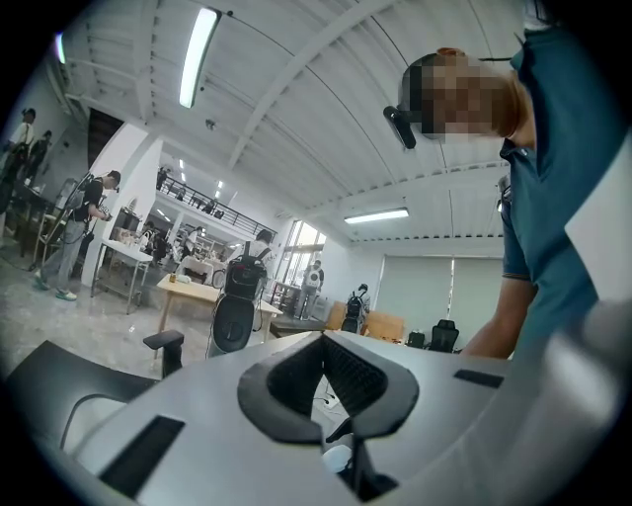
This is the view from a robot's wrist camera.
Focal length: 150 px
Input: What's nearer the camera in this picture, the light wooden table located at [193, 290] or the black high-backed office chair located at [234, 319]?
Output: the black high-backed office chair
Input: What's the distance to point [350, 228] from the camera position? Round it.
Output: 3.9 metres
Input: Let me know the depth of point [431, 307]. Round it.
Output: 2.8 metres
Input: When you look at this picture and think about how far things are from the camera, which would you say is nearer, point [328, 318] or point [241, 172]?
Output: point [241, 172]
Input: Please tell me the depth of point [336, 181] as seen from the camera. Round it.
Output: 2.3 metres
